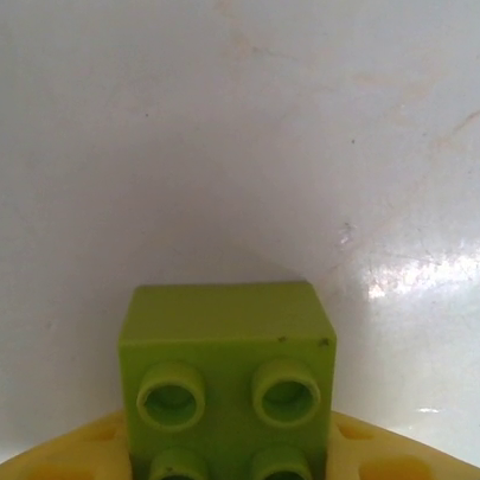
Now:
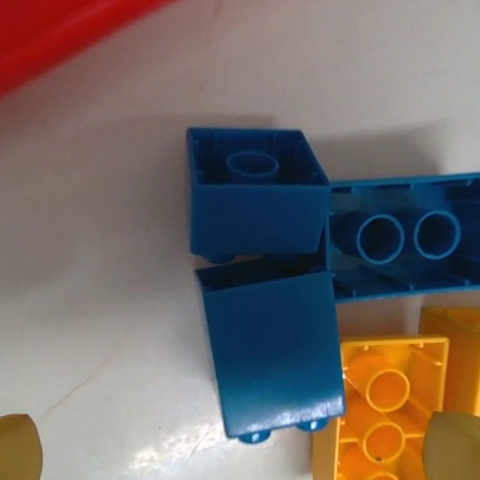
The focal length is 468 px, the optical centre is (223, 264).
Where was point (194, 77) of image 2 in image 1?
out of view
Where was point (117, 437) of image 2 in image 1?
out of view
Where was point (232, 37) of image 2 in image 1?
out of view
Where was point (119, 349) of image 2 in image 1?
out of view
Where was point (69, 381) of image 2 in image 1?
out of view
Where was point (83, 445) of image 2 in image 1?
out of view
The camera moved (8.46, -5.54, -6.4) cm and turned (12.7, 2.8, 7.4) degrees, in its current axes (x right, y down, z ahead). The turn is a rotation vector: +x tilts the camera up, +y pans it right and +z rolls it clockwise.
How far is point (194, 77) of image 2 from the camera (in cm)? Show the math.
Match in image 1: out of view, so can't triangulate
Depth by eye ≈ 13.1 cm
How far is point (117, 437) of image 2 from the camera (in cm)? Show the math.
Match in image 1: out of view, so can't triangulate
Depth by eye ≈ 14.6 cm
